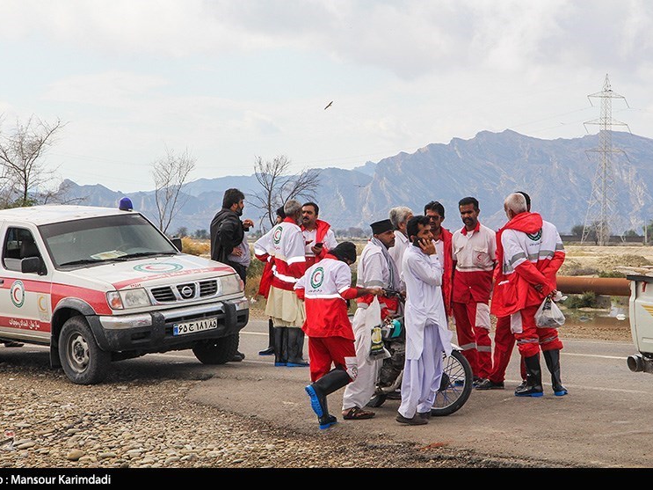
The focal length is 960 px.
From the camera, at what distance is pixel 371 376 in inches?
335

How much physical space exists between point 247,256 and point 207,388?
8.80 feet

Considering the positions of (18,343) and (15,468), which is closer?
(15,468)

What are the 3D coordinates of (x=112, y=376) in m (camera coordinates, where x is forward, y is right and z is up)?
(11.30, -2.51, -1.54)

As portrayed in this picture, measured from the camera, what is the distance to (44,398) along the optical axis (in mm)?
9972

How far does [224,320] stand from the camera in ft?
36.1

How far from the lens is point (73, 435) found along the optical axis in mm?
8308

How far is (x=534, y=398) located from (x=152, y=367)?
5.05 metres

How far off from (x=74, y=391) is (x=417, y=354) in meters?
4.25

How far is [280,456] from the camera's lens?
7329 mm

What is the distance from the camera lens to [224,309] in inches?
434

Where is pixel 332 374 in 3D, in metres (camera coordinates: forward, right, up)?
(8.16, 0.05, -1.09)

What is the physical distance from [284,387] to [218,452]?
275 cm

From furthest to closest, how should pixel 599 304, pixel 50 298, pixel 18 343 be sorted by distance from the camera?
1. pixel 599 304
2. pixel 18 343
3. pixel 50 298

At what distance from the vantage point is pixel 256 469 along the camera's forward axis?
274 inches

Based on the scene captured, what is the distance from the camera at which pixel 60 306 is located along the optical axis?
1071 cm

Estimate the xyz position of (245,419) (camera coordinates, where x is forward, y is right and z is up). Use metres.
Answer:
(8.81, -0.74, -1.59)

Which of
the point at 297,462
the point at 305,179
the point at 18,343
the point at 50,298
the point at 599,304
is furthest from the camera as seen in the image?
the point at 305,179

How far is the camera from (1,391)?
10506mm

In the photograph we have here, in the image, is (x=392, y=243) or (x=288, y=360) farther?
(x=288, y=360)

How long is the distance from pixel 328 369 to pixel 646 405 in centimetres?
294

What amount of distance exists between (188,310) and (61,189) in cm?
3840

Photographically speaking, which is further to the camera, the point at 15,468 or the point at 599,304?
the point at 599,304
